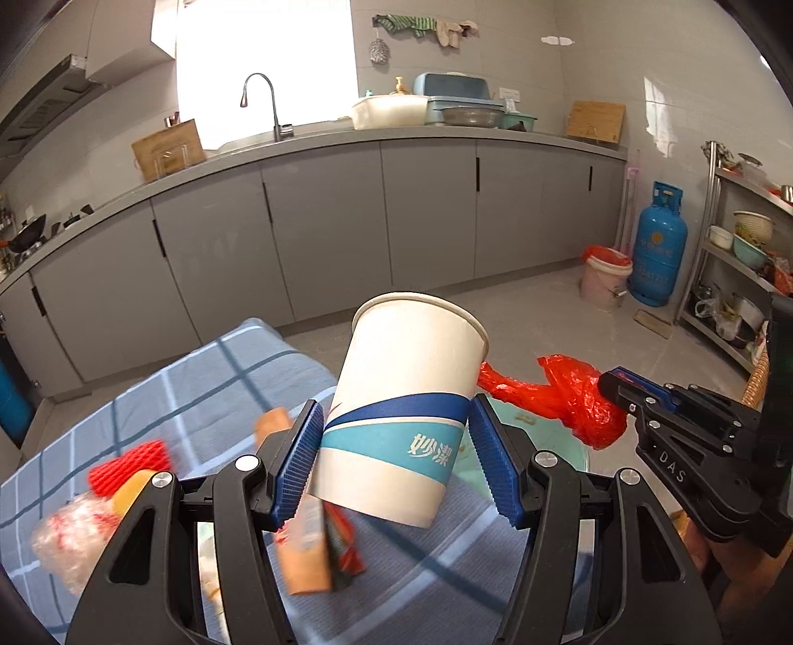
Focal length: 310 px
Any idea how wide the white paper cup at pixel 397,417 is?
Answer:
5.0 cm
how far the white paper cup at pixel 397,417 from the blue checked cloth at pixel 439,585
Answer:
16.4 cm
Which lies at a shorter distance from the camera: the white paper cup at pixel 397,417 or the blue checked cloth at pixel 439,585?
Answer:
the white paper cup
